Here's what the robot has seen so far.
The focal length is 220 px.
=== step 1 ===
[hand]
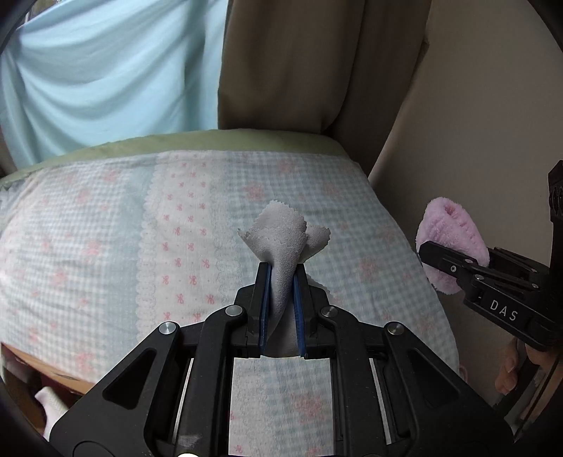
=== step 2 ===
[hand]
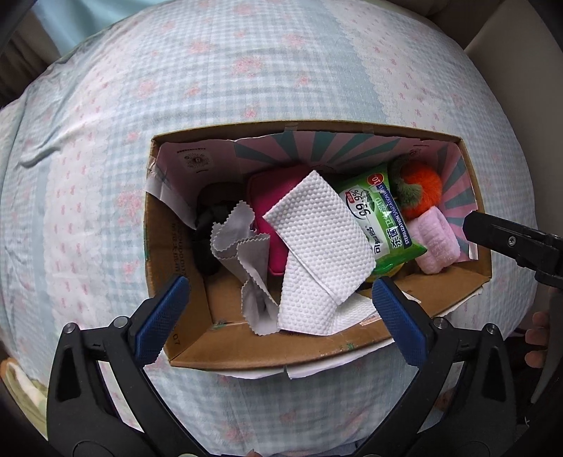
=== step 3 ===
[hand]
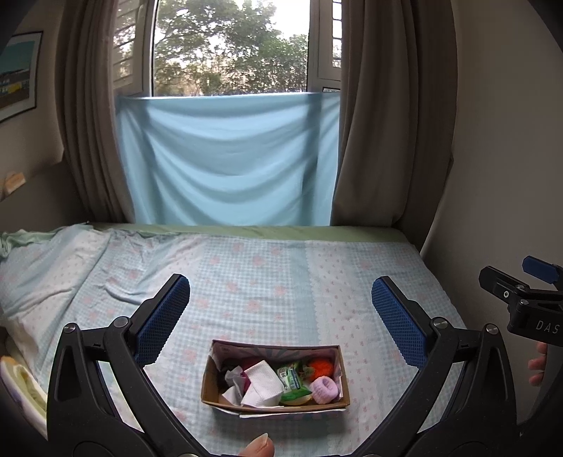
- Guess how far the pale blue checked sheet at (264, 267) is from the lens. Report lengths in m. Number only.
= 0.805
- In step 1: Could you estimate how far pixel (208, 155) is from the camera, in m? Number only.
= 0.487
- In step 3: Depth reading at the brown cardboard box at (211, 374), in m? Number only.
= 0.389
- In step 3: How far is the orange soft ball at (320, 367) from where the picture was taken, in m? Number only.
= 0.430
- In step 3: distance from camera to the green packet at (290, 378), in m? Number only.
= 0.403
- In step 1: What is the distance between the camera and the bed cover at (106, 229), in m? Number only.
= 0.324
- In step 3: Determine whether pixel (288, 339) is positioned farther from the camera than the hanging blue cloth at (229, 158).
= no
